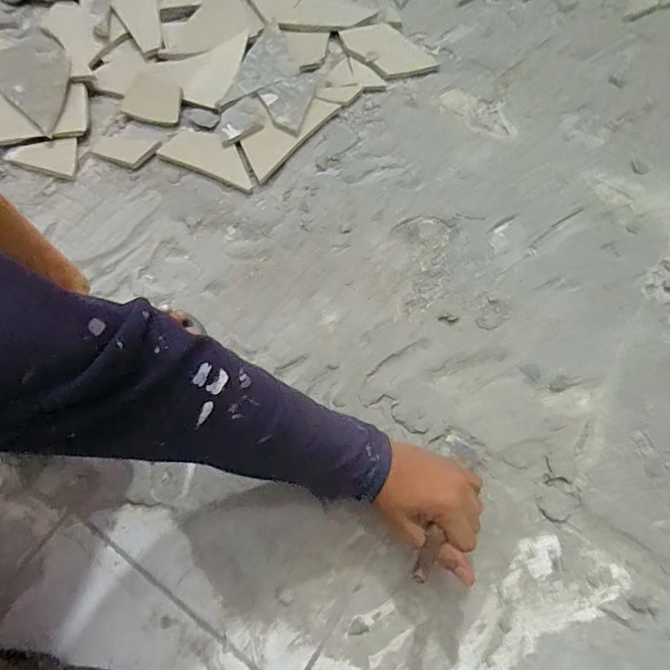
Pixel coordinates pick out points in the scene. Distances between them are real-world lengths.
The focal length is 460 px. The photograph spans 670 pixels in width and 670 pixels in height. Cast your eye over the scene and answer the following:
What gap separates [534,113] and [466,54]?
17.7cm

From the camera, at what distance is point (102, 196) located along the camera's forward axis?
671mm

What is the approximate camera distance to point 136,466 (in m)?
0.515

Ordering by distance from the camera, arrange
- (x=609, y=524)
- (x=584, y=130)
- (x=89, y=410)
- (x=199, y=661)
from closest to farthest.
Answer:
(x=89, y=410)
(x=199, y=661)
(x=609, y=524)
(x=584, y=130)

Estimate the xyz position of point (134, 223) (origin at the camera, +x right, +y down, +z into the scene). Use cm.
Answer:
(-28.8, -16.0, 65.7)

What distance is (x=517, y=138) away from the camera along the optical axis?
0.732 metres

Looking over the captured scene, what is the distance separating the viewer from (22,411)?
269 millimetres

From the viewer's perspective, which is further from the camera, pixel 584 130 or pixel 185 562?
pixel 584 130

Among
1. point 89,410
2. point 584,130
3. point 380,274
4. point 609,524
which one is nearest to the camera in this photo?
point 89,410

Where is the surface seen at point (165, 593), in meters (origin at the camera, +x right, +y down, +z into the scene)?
(-0.176, 0.268, 0.475)

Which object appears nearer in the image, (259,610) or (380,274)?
(259,610)

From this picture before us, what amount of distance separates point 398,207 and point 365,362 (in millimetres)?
245

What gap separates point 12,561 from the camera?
0.489m

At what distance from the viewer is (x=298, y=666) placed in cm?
45.2

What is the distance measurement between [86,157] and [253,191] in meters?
0.264

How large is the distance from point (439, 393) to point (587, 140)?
50.6cm

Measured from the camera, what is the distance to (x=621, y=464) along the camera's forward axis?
20.78 inches

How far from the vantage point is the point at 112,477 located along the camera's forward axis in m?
0.513

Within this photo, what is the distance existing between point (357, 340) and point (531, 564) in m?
0.316

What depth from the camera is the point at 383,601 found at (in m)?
0.474

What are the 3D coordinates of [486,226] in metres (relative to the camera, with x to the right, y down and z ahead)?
(0.219, -0.157, 0.662)

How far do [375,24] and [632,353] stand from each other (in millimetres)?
691

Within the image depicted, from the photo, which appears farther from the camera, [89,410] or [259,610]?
[259,610]
